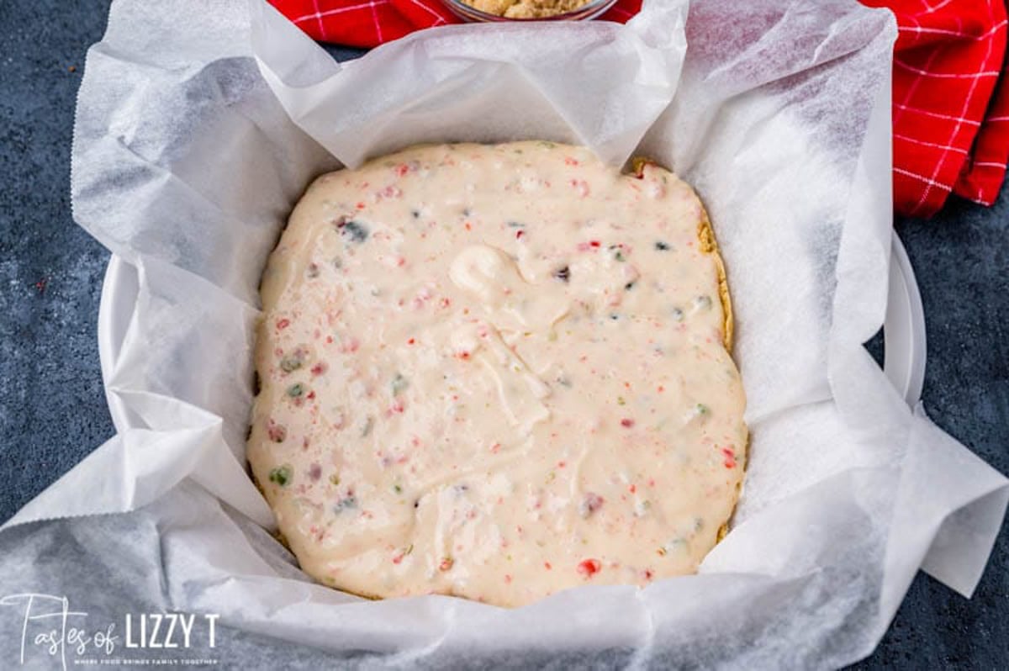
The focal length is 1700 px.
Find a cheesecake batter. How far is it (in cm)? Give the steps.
Pixel: (499, 377)
Opposite edges: (256, 368), (741, 384)
Apparent size = sqrt((741 - 256)^2 + (384 - 368)^2) = 485 px
Real size: about 20.0 cm
Distance from the camera = focal length * real size / apparent size = 1700 * 20.0 / 485 = 70.1 cm
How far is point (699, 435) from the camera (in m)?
0.69
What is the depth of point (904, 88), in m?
0.81
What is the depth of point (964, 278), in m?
0.82
